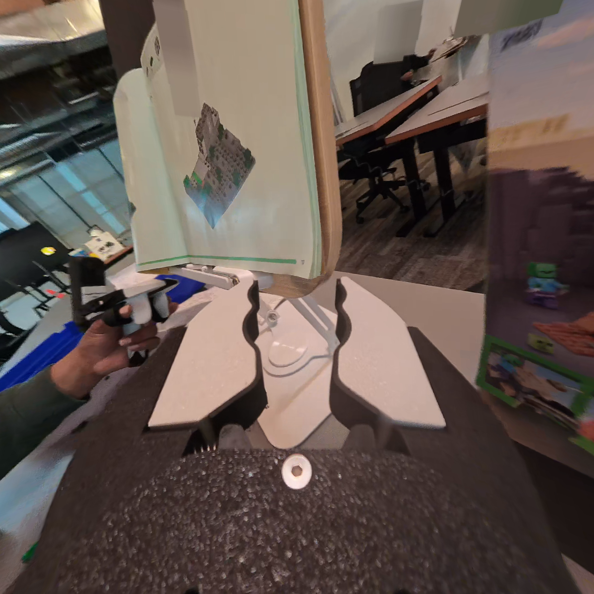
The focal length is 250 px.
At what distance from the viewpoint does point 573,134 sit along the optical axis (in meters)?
0.095

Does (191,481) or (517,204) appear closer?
(191,481)

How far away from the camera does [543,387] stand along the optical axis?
164mm

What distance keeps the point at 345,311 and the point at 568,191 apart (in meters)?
0.108

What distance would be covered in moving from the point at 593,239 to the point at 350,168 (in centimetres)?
225.9

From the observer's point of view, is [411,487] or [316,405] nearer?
[411,487]

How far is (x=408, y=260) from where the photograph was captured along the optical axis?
5.080 ft

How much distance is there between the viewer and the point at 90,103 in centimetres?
418.7

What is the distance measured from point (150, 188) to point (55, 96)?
5.874 m

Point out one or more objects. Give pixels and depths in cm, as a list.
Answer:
- grey table (402,289): 34.9 cm
- wood-edged white stand (318,161): 11.4 cm

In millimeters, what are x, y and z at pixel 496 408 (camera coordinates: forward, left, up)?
(198, -159, -89)

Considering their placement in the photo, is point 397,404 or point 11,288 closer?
point 397,404

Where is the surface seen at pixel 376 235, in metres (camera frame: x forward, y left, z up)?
(1.976, -0.629, 0.487)

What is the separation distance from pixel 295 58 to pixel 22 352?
1.271 m

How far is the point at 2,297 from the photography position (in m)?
4.087

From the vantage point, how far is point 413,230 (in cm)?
178.7

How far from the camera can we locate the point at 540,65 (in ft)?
0.304

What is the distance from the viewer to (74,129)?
14.756 feet
